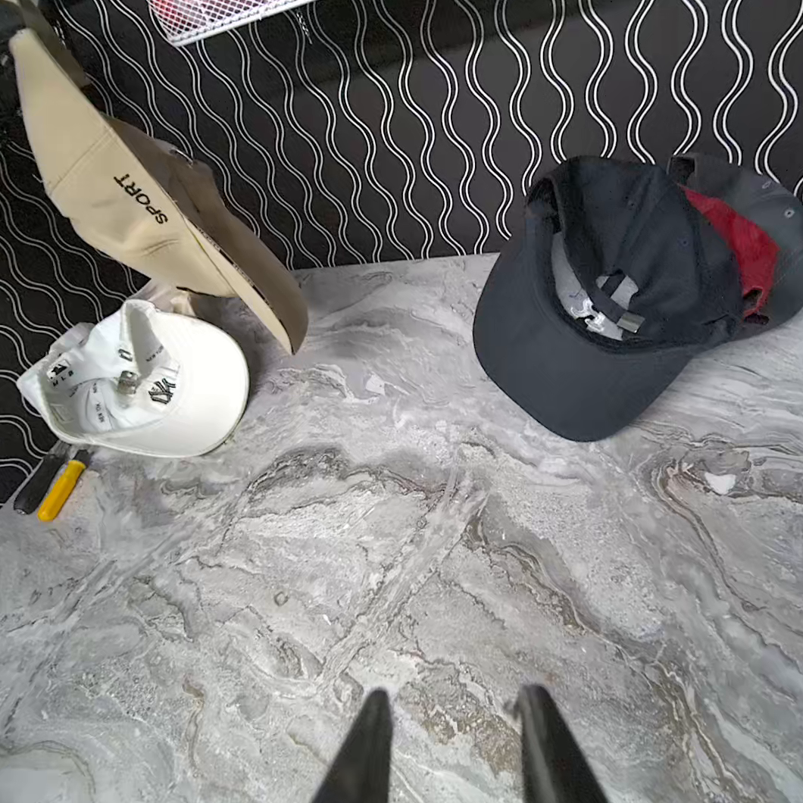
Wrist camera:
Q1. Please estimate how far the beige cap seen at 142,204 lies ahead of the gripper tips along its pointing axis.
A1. Roughly 36.1 cm

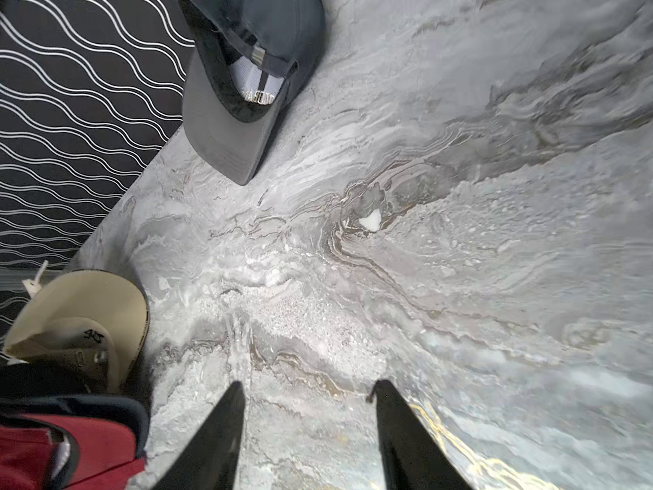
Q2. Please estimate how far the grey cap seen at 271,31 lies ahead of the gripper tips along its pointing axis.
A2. Roughly 31.5 cm

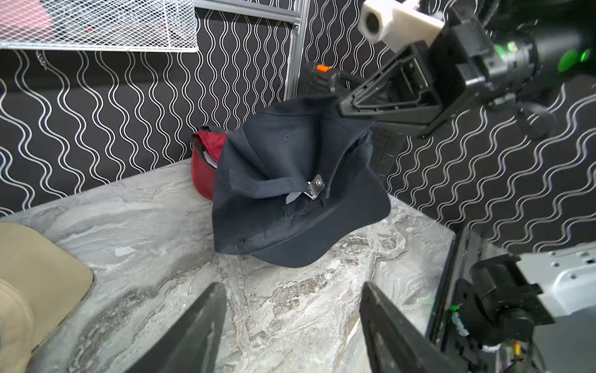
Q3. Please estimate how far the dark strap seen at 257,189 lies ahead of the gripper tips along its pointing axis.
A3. Roughly 12.8 cm

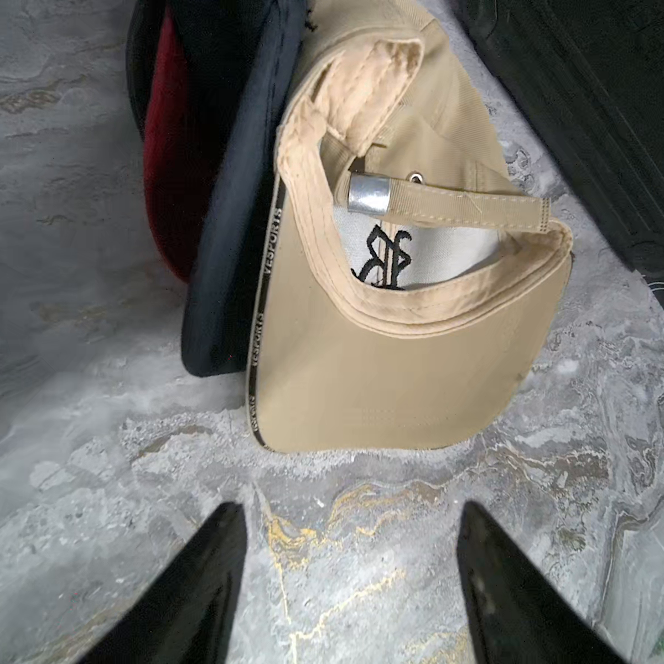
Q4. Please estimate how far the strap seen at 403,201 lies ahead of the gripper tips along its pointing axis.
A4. Roughly 13.1 cm

